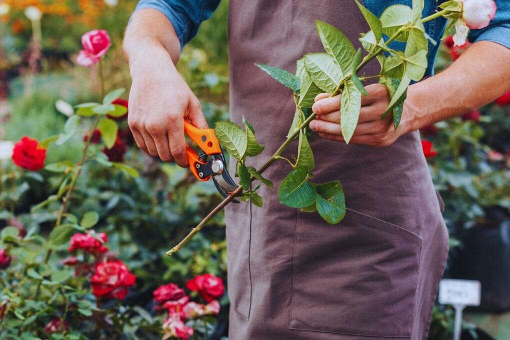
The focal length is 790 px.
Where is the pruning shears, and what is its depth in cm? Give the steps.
Location: (208, 159)
Edge pixels: (185, 118), (235, 202)
Span in pixels = sqrt((235 - 185)^2 + (202 - 118)^2) = 98 px
Actual span ≈ 12.2 cm
Depth = focal length * actual span / span in pixels = 790 * 12.2 / 98 = 98.3 cm
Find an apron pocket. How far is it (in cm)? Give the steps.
Location: (354, 276)
Edge pixels: (293, 263), (415, 290)
Span in pixels = sqrt((415 - 293)^2 + (290 - 263)^2) = 125 px
Actual span ≈ 16.1 cm
Depth = focal length * actual span / span in pixels = 790 * 16.1 / 125 = 101.8 cm
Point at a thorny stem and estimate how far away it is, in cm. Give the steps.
Location: (286, 142)
Edge pixels: (168, 254), (443, 9)
Span in pixels = sqrt((443 - 168)^2 + (254 - 9)^2) = 368 px
Actual span ≈ 42.9 cm
Depth = focal length * actual span / span in pixels = 790 * 42.9 / 368 = 92.1 cm
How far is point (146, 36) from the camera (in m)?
1.02
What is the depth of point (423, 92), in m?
0.90
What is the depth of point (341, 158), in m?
1.00
